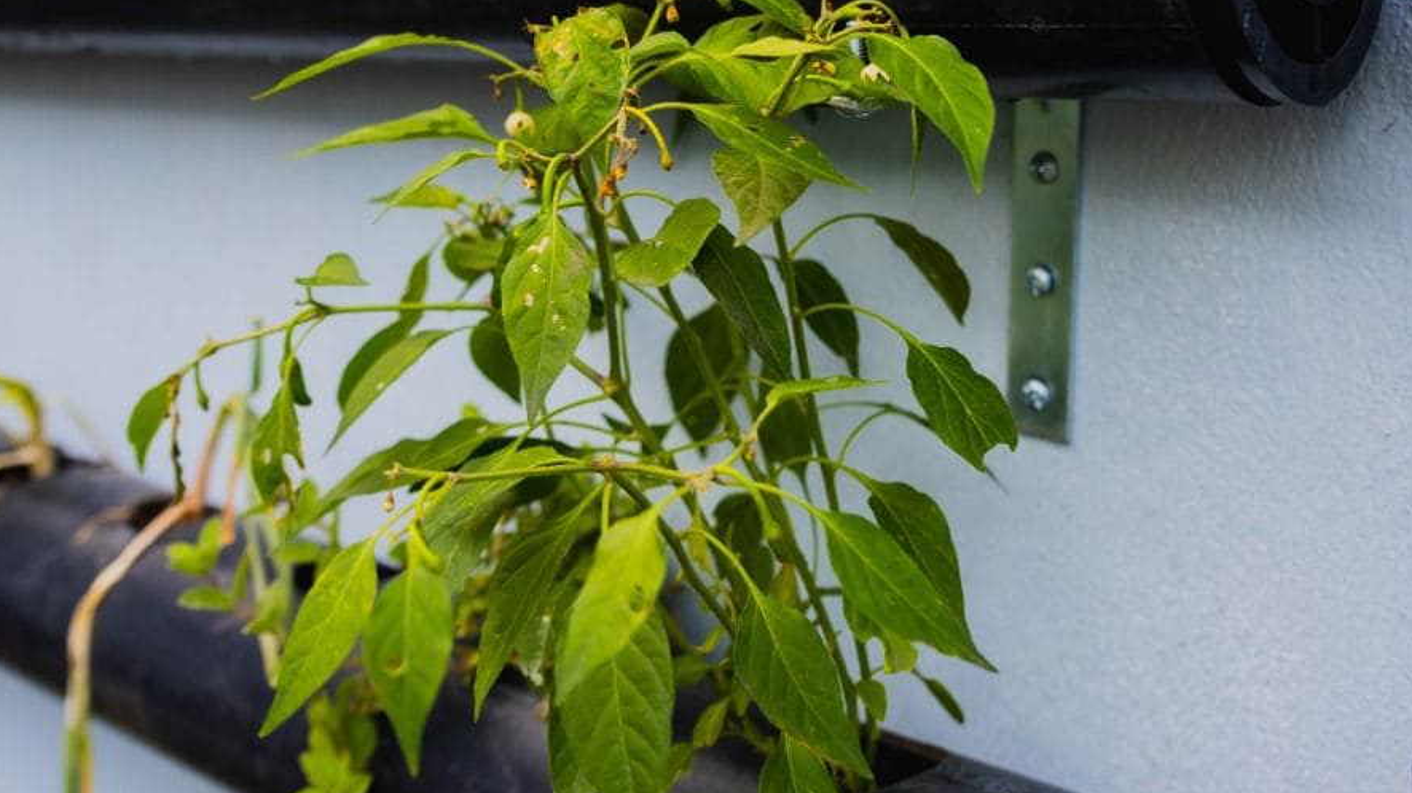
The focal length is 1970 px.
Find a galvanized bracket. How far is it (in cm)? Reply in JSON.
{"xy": [1044, 261], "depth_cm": 49.8}
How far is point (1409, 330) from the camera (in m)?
0.438
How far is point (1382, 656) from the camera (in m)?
0.443
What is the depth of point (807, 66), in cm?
38.6
